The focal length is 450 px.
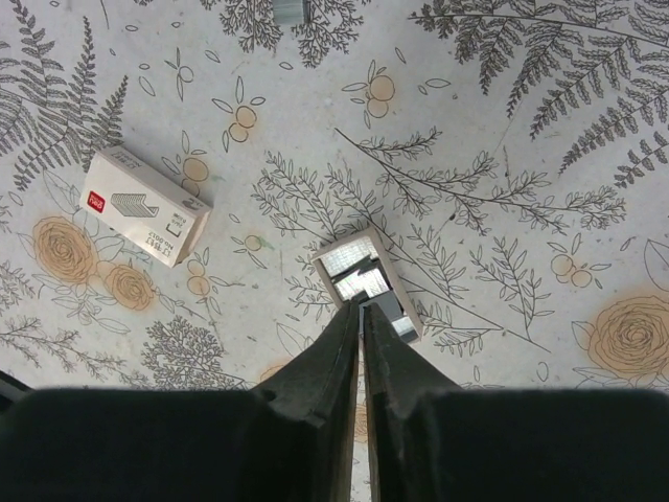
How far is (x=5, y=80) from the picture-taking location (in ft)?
0.740

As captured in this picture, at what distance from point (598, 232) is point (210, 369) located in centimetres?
20.9

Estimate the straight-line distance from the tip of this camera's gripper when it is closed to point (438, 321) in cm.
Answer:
7.6

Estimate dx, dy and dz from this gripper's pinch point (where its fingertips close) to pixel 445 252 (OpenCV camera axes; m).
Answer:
(0.041, -0.019, 0.049)

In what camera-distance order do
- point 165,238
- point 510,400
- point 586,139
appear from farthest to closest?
point 165,238, point 586,139, point 510,400

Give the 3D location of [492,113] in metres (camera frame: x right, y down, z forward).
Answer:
(0.062, -0.054, 0.173)

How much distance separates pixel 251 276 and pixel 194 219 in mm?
41

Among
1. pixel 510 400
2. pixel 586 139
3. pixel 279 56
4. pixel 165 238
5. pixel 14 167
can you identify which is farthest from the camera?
pixel 14 167

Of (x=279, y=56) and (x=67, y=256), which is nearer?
(x=279, y=56)

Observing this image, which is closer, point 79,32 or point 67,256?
point 79,32

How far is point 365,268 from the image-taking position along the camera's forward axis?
197 millimetres

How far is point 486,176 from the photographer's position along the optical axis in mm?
182

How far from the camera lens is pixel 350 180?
198 mm

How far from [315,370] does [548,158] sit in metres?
0.136

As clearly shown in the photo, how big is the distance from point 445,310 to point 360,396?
108 mm

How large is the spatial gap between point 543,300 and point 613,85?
0.298 feet

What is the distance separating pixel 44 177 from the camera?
0.240 meters

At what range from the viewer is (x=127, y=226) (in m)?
0.217

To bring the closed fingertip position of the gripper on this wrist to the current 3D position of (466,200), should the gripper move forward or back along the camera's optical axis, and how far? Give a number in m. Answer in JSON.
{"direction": "forward", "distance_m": 0.039}

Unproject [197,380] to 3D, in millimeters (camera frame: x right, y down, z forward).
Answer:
(-79, 75, 265)

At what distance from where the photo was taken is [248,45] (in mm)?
189

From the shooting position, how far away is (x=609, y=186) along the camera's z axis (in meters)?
0.171

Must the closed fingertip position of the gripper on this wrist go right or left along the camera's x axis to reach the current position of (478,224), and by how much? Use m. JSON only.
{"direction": "right", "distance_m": 0.053}

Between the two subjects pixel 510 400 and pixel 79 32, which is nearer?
pixel 510 400

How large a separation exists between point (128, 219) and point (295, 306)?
8.8 cm

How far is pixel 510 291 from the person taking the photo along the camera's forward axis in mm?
197

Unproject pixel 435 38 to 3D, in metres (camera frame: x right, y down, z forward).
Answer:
(0.038, -0.081, 0.169)
